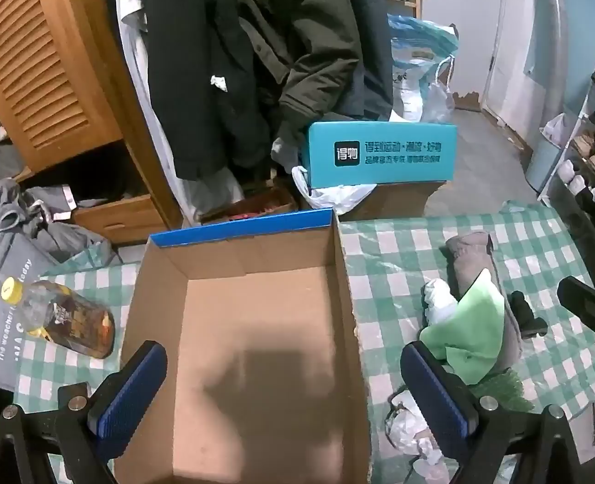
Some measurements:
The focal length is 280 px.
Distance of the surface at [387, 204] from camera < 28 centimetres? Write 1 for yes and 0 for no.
0
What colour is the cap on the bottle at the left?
The bottle's cap is yellow.
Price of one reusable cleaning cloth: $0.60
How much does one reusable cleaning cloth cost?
One reusable cleaning cloth costs $0.60.
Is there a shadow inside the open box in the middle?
Yes, a soft dark shadow.
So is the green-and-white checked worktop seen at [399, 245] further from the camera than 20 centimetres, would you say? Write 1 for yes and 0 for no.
1
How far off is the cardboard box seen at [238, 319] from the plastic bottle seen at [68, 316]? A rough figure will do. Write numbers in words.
twenty-three centimetres
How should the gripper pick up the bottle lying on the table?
Grip it gently around its body.
